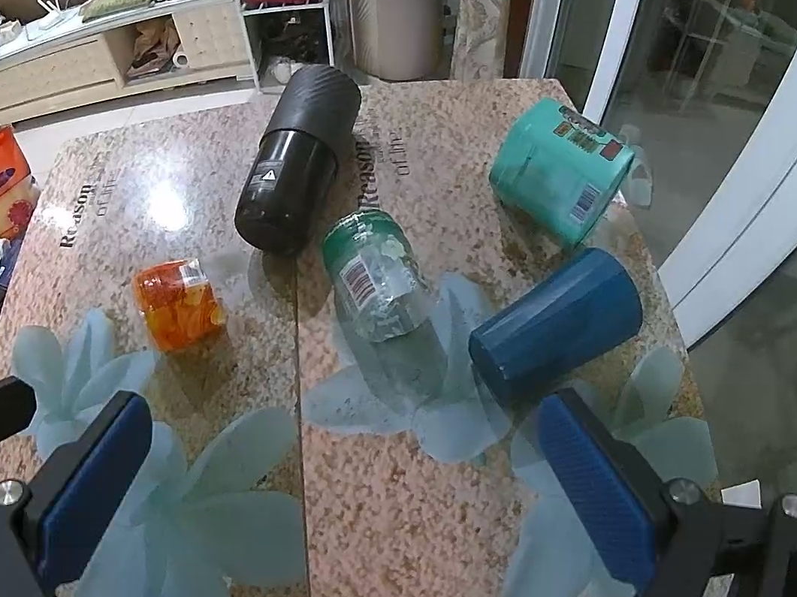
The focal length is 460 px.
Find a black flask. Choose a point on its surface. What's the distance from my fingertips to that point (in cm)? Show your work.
Where the fingertips would meet: at (351, 387), depth ≈ 12.9 cm
Black flask: at (295, 158), depth ≈ 36.1 cm
Forward = object depth − fingertip depth = 36.1 − 12.9 = 23.2 cm
Right of the fingertips ≈ -4.3 cm
Down from the fingertips ≈ -11.8 cm
Distance = √(forward² + right² + down²) = √(23.2² + (-4.3)² + (-11.8)²) = 26.4 cm
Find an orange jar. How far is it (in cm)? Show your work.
Location: (179, 305)
Opposite edges: (161, 263), (195, 344)
Size in pixels = √((195 − 161)² + (344 − 263)²) = 88 px
Real size ≈ 6.5 cm
Distance from the camera = focal length × real size ÷ size in pixels = 460 × 6.5 ÷ 88 = 34.0 cm
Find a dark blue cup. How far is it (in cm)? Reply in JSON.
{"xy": [556, 325], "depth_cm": 27.6}
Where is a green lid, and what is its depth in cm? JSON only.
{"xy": [363, 227], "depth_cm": 32.4}
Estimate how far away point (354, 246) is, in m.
0.321
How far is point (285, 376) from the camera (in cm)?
33.7
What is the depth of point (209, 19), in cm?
151.7
